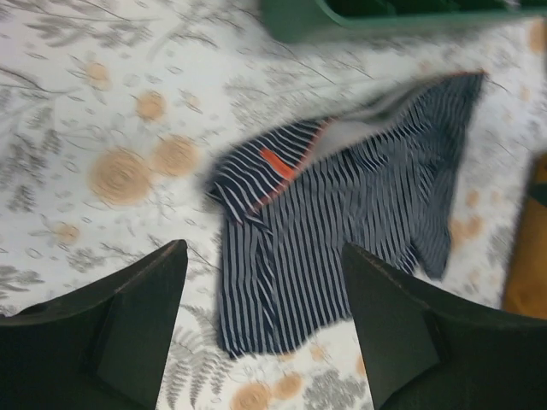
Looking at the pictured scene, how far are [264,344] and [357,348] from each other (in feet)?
0.397

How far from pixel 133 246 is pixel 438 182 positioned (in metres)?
0.313

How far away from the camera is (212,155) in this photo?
260mm

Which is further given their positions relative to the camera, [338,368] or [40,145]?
[338,368]

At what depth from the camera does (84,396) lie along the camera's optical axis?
0.235 feet

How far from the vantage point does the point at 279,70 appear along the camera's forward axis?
27.0 centimetres

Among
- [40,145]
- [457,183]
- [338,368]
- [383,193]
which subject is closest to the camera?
[40,145]

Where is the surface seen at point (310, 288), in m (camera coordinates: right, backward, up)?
(0.041, -0.316, -0.076)

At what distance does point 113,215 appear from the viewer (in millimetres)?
237

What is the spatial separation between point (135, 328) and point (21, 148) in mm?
178

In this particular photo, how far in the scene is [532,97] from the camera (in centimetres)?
41.5

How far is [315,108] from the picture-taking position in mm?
290

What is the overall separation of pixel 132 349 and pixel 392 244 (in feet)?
1.026

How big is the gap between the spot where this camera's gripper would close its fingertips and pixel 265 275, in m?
0.151

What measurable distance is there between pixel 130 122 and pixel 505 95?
0.418 metres

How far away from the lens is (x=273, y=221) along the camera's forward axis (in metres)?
0.291

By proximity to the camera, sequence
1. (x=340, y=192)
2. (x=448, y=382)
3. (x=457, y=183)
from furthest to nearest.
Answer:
(x=457, y=183) > (x=340, y=192) > (x=448, y=382)

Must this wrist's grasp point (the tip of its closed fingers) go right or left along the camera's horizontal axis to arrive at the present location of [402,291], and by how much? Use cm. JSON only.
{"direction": "right", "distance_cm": 3.7}

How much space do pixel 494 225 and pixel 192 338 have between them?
0.397m

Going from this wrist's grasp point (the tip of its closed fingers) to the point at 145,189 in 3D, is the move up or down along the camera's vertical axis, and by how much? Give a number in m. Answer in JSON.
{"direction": "up", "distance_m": 0.032}

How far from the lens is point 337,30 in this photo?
210 millimetres

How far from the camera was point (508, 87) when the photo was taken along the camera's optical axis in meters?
0.393

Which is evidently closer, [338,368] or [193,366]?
[193,366]

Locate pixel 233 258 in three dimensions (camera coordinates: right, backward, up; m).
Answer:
(-0.028, -0.281, -0.042)

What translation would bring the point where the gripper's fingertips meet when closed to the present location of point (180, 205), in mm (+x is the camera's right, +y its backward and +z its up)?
(-64, -107, 20)

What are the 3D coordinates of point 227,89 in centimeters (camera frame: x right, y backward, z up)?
(-3.0, -25.5, 9.1)

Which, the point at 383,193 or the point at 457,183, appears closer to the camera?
the point at 383,193
